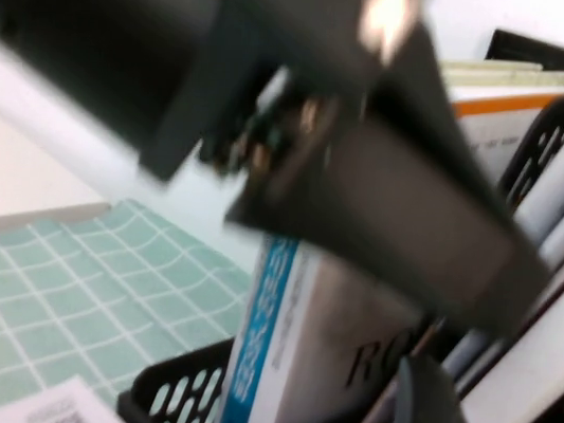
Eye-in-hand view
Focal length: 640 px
**Please compare pixel (397,206) and pixel (229,405) and say which is nearer to the camera.**
Pixel (397,206)

**Say which is more distant from the camera: pixel (176,344) or pixel (533,157).**
Pixel (176,344)

**Can you tell me whether pixel (483,250) or pixel (67,282) is closer to the camera?**
Pixel (483,250)

